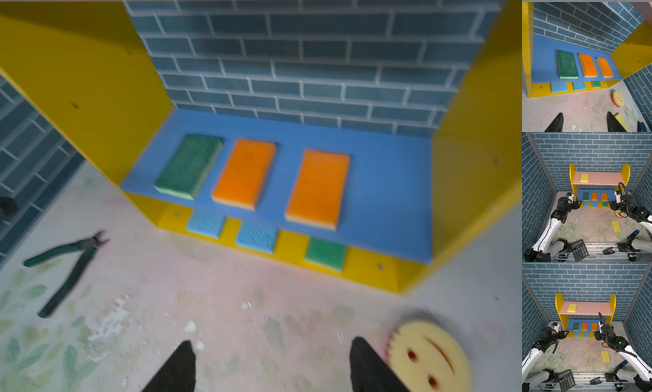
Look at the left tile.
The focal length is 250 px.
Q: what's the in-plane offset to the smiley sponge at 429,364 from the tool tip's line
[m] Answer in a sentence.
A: Lining up the fingers on the smiley sponge at 429,364 means moving them 0.224 metres right and 0.241 metres down.
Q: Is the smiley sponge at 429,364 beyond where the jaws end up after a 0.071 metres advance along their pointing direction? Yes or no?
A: yes
